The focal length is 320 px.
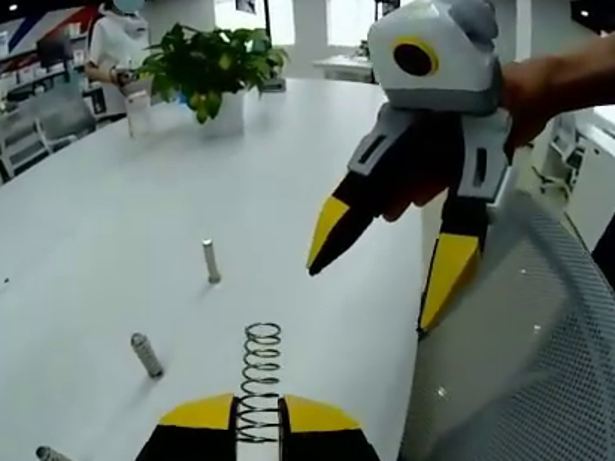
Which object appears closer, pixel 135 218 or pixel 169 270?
pixel 169 270

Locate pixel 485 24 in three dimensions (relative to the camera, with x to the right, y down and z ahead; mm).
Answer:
(103, -115, 127)

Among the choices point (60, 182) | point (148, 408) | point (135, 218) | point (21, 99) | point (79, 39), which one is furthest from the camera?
point (79, 39)

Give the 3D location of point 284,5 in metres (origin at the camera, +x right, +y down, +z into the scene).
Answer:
(-0.257, -4.082, 4.644)

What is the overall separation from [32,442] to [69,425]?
0.051 meters

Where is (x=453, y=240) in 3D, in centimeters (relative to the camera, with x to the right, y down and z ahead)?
(7.0, 0.4, 14.0)

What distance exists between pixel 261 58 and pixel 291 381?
729 mm

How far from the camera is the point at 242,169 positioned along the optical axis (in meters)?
0.632

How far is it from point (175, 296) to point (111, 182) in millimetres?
431

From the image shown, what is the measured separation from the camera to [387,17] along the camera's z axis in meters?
0.146

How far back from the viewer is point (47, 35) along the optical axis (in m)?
3.295

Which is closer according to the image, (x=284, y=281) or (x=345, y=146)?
(x=284, y=281)

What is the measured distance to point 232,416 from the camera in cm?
8.3

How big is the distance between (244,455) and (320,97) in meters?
1.324

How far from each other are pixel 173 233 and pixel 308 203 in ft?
0.720

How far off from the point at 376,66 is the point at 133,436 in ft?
1.095

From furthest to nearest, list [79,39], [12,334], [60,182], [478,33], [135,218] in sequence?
1. [79,39]
2. [60,182]
3. [135,218]
4. [12,334]
5. [478,33]

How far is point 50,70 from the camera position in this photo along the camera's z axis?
11.243ft

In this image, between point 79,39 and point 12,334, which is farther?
point 79,39

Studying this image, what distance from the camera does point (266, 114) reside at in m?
1.028

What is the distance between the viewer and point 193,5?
4.788 m

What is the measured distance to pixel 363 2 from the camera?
426.8 cm

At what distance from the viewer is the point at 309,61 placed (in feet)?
16.475
